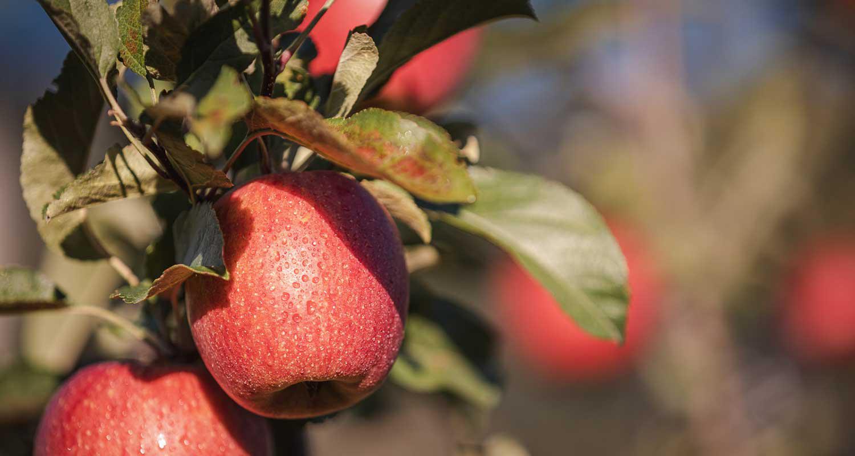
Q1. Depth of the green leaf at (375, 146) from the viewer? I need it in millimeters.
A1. About 323 mm.

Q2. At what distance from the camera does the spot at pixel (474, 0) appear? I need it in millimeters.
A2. About 395 mm.

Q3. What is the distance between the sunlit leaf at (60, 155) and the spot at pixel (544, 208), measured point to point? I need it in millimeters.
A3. About 199 mm.

